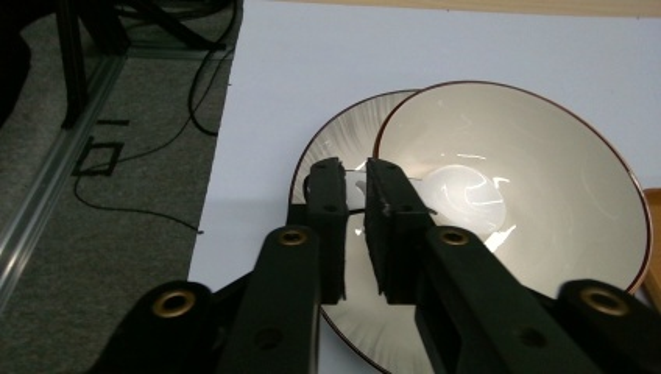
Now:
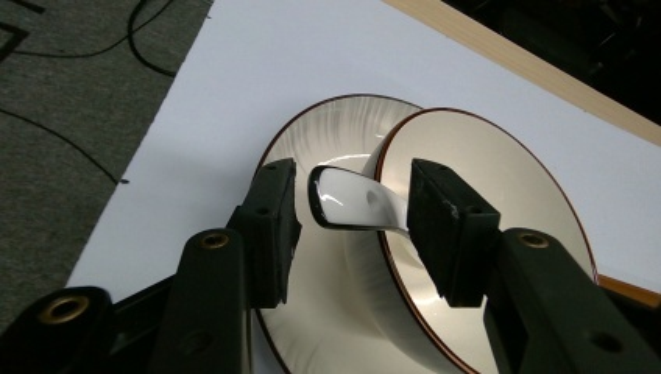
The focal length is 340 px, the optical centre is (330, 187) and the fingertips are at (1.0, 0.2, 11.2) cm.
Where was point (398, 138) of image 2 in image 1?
[388, 131]
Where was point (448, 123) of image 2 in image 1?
[434, 101]
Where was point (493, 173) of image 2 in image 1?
[503, 129]
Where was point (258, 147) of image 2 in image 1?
[290, 173]
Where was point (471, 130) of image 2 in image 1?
[463, 97]
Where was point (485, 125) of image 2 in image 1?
[476, 86]
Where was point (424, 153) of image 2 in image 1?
[423, 136]
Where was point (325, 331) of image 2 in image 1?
[389, 313]
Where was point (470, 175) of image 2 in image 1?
[481, 138]
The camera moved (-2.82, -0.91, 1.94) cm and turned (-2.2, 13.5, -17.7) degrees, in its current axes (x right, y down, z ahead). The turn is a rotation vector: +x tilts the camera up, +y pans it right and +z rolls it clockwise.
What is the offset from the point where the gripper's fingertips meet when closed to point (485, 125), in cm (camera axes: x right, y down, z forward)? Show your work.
Same point in image 1: (476, 86)
Lens distortion: small
With the camera's turn undone = (476, 86) rotated by (2.2, -13.5, 17.7) degrees = (414, 114)
Disparity in x = 414 - 485 = -71 px
Pixels from centre = 414 - 330 = 84 px
Depth = (focal length * move right - pixels from centre * move ahead) / disparity = (340 * (-2.82) - 84 * 1.94) / (-71) = (-958.8 - 162.96) / (-71) = -1121.76 / (-71) = 15.8 cm
Right of the camera = (x - centre x) * depth / focal length = (485 - 330) * 15.8 / 340 = 7.2 cm
Down from the camera = (y - centre y) * depth / focal length = (125 - 187) * 15.8 / 340 = -2.9 cm
Offset = (right, down, depth) - fingertips = (7.2, -2.9, 15.8) - (1.0, 0.2, 11.2) = (6.2, -3.1, 4.6) cm
Would closing now pinch that exact spot? no
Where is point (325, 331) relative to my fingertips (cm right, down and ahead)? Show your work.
Same point in image 1: (389, 313)
Lens distortion: small
With the camera's turn undone = (389, 313) rotated by (2.2, -13.5, 17.7) degrees = (271, 298)
Disparity in x = 271 - 325 = -54 px
Pixels from centre = 271 - 330 = -59 px
Depth = (focal length * move right - pixels from centre * move ahead) / disparity = (340 * (-2.82) - (-59) * 1.94) / (-54) = (-958.8 - (-114.46)) / (-54) = -844.34 / (-54) = 15.6 cm
Right of the camera = (x - centre x) * depth / focal length = (325 - 330) * 15.6 / 340 = -0.2 cm
Down from the camera = (y - centre y) * depth / focal length = (331 - 187) * 15.6 / 340 = 6.6 cm
Offset = (right, down, depth) - fingertips = (-0.2, 6.6, 15.6) - (1.0, 0.2, 11.2) = (-1.2, 6.4, 4.4) cm
Would closing now pinch that exact spot? no
